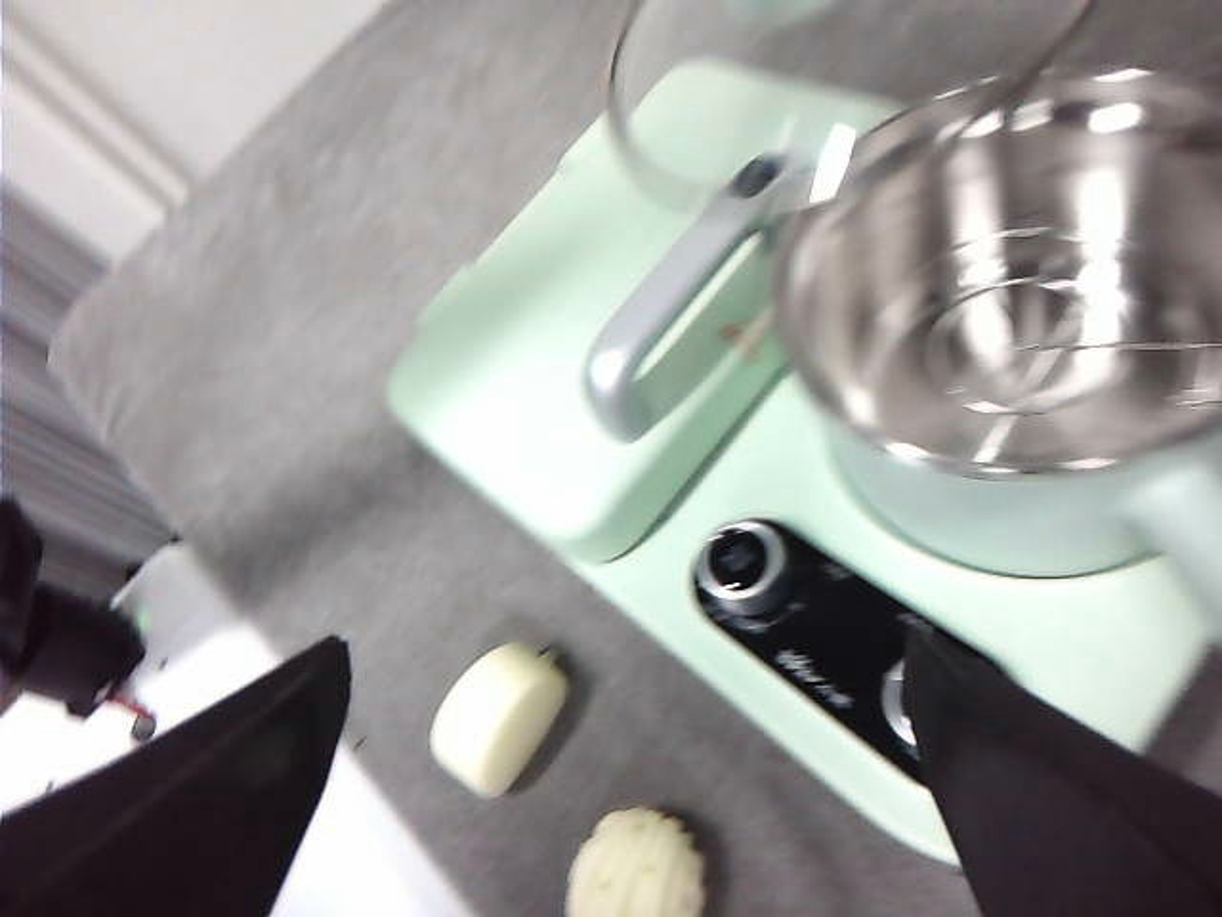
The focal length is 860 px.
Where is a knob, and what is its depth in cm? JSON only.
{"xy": [745, 577], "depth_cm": 32.2}
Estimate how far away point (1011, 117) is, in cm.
28.0
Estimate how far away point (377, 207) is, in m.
0.66
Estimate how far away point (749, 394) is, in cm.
37.2
